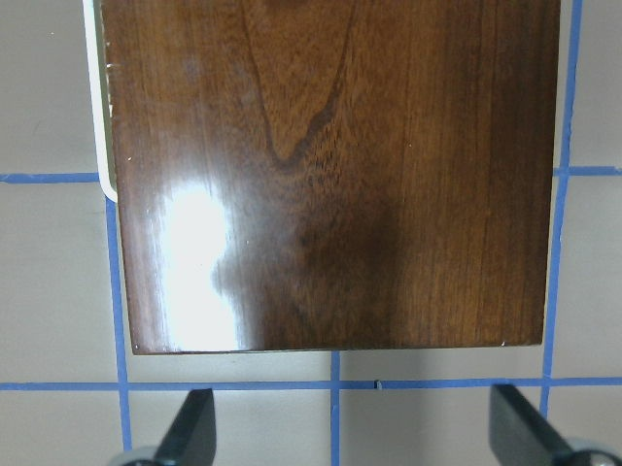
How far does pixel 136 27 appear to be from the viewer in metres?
0.254

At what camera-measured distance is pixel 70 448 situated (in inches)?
20.80

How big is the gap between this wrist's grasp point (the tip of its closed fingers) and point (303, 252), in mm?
124

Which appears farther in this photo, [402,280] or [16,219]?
[16,219]

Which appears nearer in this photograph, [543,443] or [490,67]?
[543,443]

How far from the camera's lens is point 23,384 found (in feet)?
1.692

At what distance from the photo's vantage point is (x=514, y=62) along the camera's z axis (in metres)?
0.255

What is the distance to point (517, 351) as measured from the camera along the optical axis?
50.8 centimetres

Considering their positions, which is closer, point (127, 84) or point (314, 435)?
point (127, 84)

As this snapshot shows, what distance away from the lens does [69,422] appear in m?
0.523

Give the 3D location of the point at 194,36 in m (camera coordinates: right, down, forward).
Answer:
(-0.067, -0.112, 0.254)

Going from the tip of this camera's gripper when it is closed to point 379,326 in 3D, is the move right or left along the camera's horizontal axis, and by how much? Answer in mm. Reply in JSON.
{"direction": "right", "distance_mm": 29}

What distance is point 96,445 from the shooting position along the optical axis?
0.528 m

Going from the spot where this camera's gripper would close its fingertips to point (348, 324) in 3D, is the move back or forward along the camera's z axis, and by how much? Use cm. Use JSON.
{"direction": "forward", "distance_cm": 12.1}

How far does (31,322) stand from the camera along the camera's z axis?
1.657ft

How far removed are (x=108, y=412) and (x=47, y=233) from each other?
8.51 inches

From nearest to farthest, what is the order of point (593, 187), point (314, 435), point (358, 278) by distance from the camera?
point (358, 278) < point (593, 187) < point (314, 435)

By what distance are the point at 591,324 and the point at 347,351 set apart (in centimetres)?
27.5

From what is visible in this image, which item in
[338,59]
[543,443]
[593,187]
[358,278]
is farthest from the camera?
[593,187]

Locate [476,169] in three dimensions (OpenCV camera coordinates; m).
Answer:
(0.096, -0.039, 0.266)

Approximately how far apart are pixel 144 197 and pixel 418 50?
180 mm

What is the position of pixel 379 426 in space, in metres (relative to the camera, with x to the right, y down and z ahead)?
(0.077, 0.223, 0.524)

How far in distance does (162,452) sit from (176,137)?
0.193m

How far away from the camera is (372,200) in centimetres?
26.9

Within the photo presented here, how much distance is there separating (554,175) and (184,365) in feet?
1.497

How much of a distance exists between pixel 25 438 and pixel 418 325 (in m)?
0.506

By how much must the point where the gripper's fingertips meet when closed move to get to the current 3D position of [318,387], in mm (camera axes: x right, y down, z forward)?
(-7, 118, 355)
